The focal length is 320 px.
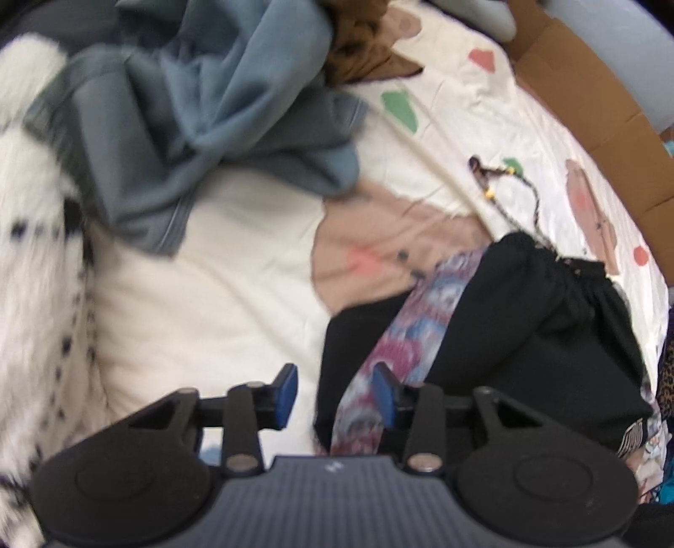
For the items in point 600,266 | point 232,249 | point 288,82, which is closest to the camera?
point 288,82

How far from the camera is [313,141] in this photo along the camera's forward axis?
282mm

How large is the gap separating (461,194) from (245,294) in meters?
0.284

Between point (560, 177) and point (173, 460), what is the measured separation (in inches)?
25.24

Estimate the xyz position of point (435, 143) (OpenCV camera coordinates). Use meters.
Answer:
(0.133, -0.203, 0.361)

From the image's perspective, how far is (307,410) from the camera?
258mm

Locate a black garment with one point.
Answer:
(527, 333)

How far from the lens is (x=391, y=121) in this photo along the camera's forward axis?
339mm

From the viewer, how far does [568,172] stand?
0.449 metres

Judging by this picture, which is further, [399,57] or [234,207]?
[399,57]

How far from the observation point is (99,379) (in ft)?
0.681

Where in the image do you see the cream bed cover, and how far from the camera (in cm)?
(211, 295), 25.4 cm

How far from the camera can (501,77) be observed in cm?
43.8

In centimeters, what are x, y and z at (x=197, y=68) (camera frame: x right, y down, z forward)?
(-11.4, -19.1, 19.1)

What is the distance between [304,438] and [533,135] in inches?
24.11

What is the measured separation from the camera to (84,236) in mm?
178

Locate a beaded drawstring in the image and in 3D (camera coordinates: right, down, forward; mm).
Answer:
[476, 165], at (196, -184, 375)

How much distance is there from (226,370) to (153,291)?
0.307 ft

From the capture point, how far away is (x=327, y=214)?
0.998ft

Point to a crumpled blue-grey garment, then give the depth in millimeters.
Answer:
(202, 110), 185 millimeters

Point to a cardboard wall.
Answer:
(590, 97)

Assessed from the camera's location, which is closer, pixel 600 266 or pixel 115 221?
pixel 115 221
